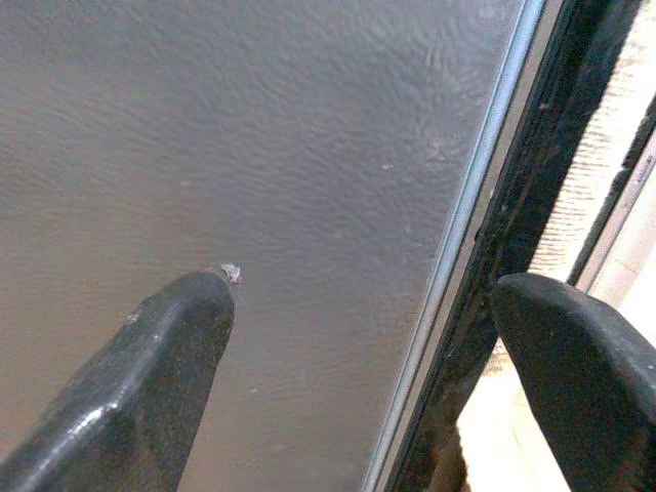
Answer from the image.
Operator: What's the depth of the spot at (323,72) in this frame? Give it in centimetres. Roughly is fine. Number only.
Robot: 12
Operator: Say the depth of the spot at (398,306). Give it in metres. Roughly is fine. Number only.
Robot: 0.16
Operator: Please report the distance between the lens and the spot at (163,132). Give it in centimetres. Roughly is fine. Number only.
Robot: 13
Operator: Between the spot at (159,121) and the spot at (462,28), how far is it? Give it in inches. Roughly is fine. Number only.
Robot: 4
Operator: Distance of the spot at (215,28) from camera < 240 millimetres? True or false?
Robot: True
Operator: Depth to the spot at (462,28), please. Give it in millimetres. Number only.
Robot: 117
